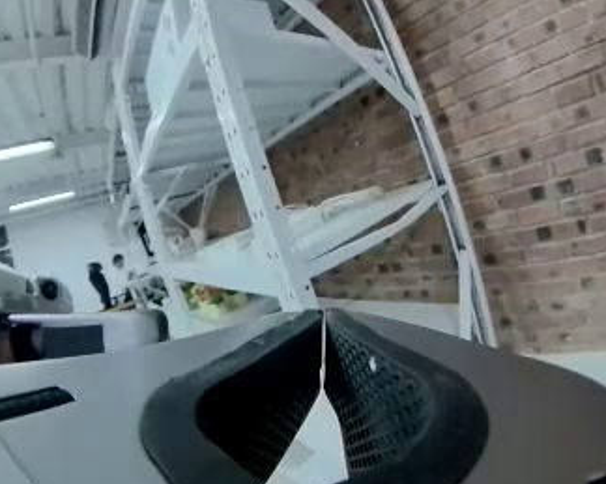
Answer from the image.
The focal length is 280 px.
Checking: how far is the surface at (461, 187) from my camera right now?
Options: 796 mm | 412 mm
796 mm

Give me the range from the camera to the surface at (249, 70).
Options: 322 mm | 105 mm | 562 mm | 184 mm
562 mm

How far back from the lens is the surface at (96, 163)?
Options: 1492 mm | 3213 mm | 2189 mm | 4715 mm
4715 mm

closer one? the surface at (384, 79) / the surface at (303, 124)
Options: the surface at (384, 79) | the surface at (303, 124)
the surface at (384, 79)

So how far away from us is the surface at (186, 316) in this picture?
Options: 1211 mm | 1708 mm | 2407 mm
1211 mm

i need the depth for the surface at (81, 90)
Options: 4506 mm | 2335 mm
2335 mm

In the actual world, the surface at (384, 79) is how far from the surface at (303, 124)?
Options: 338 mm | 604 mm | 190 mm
604 mm

